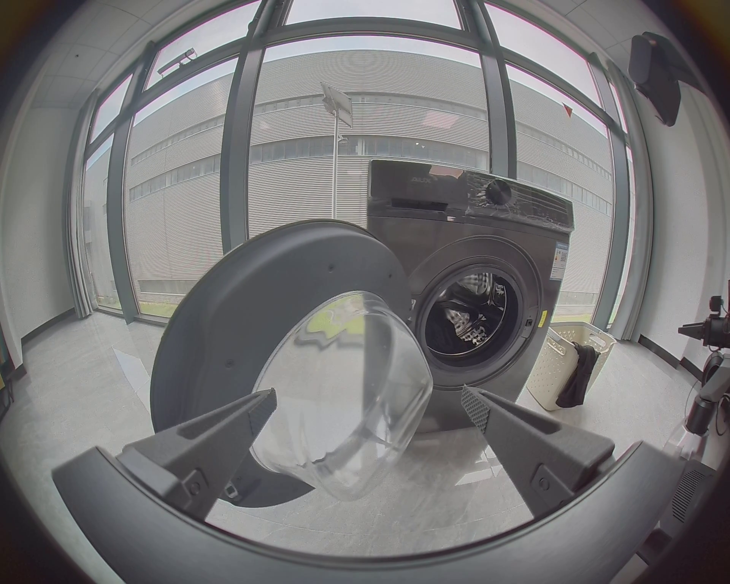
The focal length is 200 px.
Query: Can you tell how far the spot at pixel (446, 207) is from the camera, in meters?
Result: 0.381 m
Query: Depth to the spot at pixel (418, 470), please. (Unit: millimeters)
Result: 482 mm
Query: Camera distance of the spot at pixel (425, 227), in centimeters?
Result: 40.0 cm
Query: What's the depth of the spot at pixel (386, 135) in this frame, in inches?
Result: 34.1 in
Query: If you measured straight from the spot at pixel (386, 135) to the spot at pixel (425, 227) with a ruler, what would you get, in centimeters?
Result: 82.7 cm
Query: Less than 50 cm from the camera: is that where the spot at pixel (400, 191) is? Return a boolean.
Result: true
